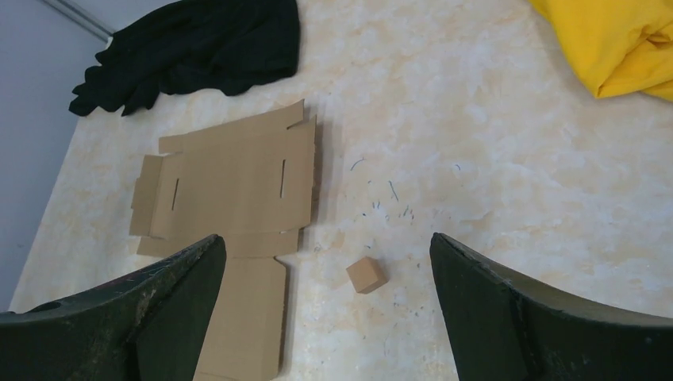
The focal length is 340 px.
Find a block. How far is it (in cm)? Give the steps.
Position in the image: (367, 278)
Endpoints: (357, 261), (374, 290)
Size in pixels = √((374 - 357)² + (290 - 261)²) = 34 px
Actual size ≈ 3.0 cm
Depth = focal length · actual size / size in pixels = 340 · 3.0 / 34 = 30.0 cm
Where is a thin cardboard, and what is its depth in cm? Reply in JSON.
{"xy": [228, 186], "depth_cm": 46.0}
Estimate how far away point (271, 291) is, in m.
0.376
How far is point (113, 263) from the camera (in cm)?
53.0
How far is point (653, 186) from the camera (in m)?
0.254
